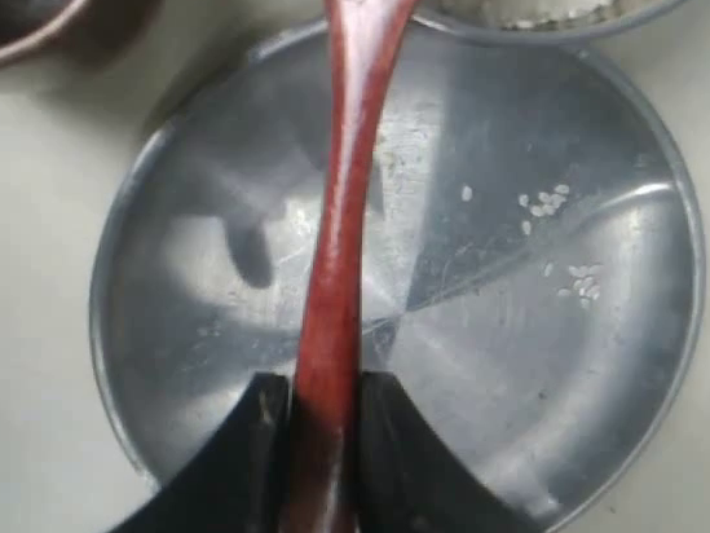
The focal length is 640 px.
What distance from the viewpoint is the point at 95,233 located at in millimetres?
195

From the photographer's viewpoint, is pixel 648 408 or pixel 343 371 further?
pixel 648 408

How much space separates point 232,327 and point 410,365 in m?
0.07

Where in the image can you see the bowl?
(564,3)

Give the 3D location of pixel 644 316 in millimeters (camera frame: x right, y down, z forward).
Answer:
(102, 17, 231)

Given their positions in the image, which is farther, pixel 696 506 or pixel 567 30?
pixel 696 506

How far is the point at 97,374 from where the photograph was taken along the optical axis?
194mm

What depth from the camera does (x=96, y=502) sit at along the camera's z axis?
8.70 inches

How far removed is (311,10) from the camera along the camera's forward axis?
7.42 inches

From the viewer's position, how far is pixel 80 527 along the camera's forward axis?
223 millimetres

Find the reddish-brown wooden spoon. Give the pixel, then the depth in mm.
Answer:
(343, 223), 106 mm

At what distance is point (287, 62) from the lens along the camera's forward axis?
7.12 inches

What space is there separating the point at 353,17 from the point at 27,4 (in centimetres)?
11.4

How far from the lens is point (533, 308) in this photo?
0.23 meters

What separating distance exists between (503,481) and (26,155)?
7.86 inches

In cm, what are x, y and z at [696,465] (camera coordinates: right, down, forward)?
(13.9, 8.1, 27.2)

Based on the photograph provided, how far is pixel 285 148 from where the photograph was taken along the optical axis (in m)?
0.20

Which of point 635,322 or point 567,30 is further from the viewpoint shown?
point 635,322

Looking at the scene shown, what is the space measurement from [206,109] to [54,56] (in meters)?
0.07
